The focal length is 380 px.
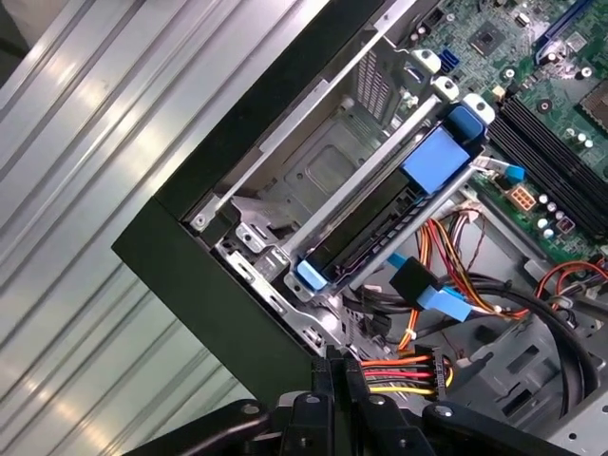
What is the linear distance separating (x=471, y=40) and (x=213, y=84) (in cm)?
23.0

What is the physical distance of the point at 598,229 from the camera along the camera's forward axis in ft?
0.980

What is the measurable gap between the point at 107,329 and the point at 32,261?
0.107 metres

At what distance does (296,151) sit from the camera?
13.50 inches

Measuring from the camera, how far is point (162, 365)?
377 millimetres

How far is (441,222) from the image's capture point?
0.320 m

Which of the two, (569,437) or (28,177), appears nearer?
(569,437)

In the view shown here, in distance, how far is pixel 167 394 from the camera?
0.378m

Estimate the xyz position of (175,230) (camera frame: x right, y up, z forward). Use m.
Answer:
(-0.063, 0.001, 0.183)

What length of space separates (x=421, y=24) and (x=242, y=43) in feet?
0.523

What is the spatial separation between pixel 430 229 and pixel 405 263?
0.493 feet

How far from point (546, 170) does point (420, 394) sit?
0.233 metres

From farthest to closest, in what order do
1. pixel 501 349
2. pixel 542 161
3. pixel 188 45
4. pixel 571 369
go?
pixel 188 45 → pixel 542 161 → pixel 501 349 → pixel 571 369

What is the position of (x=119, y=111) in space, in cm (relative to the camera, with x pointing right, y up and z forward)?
(-18.1, 11.9, 36.6)

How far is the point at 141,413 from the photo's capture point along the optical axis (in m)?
0.382

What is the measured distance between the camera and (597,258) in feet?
0.989

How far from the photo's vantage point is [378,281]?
33.8cm

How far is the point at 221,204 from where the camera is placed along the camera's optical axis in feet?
0.609

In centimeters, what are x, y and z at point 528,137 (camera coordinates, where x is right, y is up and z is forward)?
(18.3, 7.8, 30.3)

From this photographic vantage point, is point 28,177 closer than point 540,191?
No

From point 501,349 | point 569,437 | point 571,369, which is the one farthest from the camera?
point 501,349

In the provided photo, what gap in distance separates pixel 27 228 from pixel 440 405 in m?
0.431

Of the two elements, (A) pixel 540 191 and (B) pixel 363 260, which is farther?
(A) pixel 540 191
